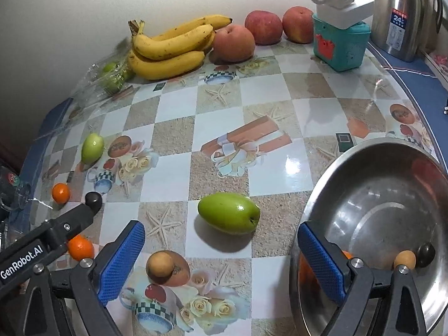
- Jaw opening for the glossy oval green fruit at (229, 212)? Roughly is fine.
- approximately 4 centimeters
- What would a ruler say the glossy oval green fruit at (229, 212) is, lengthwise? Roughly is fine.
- approximately 6 centimeters
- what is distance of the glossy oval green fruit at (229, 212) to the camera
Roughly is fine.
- approximately 16 centimeters
